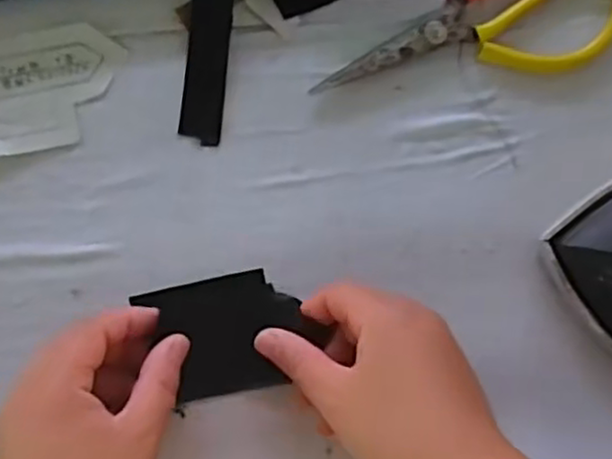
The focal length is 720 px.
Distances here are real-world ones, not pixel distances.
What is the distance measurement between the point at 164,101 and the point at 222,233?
0.074 metres

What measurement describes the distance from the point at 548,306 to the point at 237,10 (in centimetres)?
22.5

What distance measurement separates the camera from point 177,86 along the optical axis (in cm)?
36.5

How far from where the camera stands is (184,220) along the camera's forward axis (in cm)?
37.0

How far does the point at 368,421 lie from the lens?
0.299 metres

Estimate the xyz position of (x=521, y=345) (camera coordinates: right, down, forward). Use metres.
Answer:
(0.116, 0.062, 0.391)

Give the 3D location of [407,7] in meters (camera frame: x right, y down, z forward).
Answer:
(0.053, -0.117, 0.382)

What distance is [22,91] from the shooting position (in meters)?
0.357

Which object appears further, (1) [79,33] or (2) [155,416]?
(1) [79,33]

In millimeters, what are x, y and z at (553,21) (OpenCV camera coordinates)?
(134, -113, 396)

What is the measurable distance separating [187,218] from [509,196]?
0.173 m

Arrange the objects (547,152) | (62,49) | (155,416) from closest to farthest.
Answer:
1. (155,416)
2. (62,49)
3. (547,152)

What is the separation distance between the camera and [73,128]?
0.361 m

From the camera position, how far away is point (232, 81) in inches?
14.43

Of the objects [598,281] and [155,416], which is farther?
[598,281]

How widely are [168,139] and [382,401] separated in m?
0.170

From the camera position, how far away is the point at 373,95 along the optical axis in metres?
0.377

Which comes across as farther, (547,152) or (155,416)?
(547,152)

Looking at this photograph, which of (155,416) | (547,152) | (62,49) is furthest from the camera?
(547,152)

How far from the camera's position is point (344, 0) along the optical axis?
37.9 cm

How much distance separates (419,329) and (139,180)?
0.161 metres

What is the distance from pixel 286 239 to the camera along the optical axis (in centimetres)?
37.7

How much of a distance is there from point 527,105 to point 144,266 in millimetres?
222
